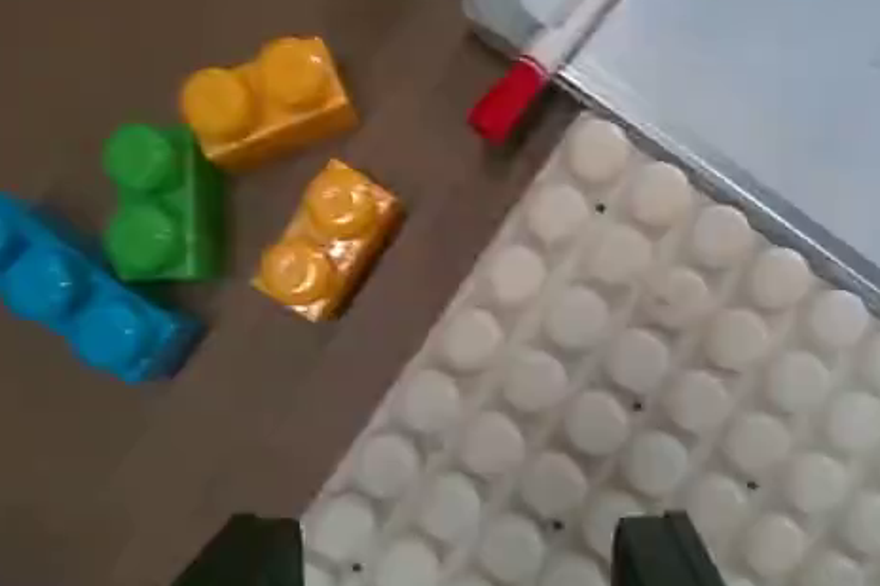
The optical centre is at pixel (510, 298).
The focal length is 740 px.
position of the white baseplate wrt camera, x right, y down, z forward, units cm?
[5.1, 2.5, 30.8]
